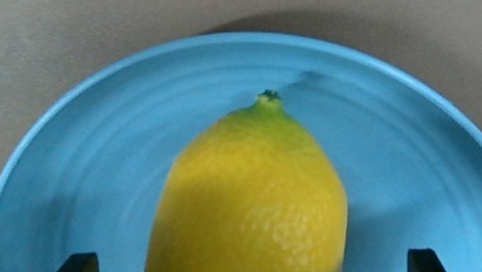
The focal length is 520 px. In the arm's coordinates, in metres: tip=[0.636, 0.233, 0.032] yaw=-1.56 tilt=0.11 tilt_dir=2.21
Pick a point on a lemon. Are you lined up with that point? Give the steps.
Lemon: at (246, 242)
Going straight down, the gripper lands at: (255, 257)
Error right in the picture ≈ 0.002 m
Error up in the picture ≈ 0.020 m
Picture right, in the arm's axes = (cos(yaw), sin(yaw)) = (cos(-1.56), sin(-1.56)) = (0.011, -1.000)
Picture up, in the arm's axes = (-sin(yaw), cos(yaw)) = (1.000, 0.011)
Move = error right × picture right + error up × picture up = 0.002 × (0.011, -1.000) + 0.020 × (1.000, 0.011) = (0.020, -0.002) m
New position = tip + move = (0.636, 0.233) + (0.020, -0.002) = (0.656, 0.231) m
Distance to move = √(0.020² + (-0.002)²) = 0.02010 m
Lined up (within 0.02 m)? 0.02010 ≥ 0.02, so no
